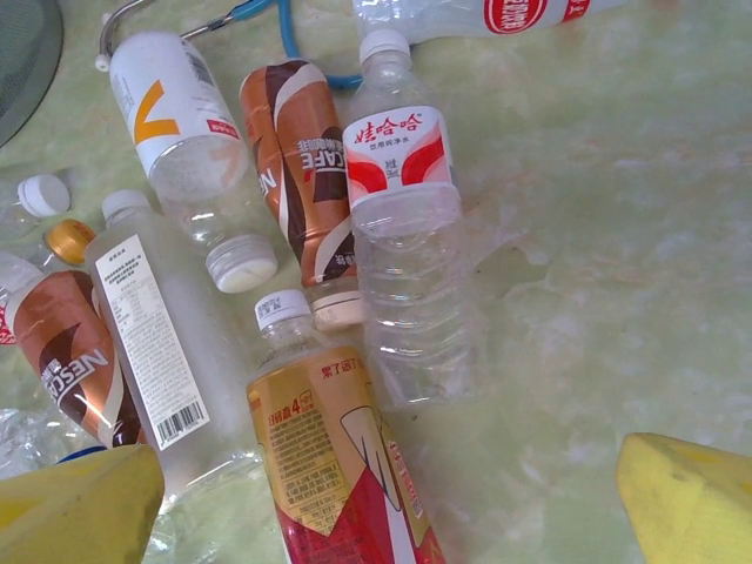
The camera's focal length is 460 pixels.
If a tool sits on the left side of the white-labelled bottle at (186, 370) in the camera's view and pushes it sideways, will the white-labelled bottle at (186, 370) move away from the gripper?
No.
Would moving the gripper right in the camera's view bring it closer to the white-labelled bottle at (186, 370)?
No.
Trimming the picture strip by strip from its bottom, does the white-labelled bottle at (186, 370) survive longer than the brown Nescafe bottle at (286, 99)?
No.
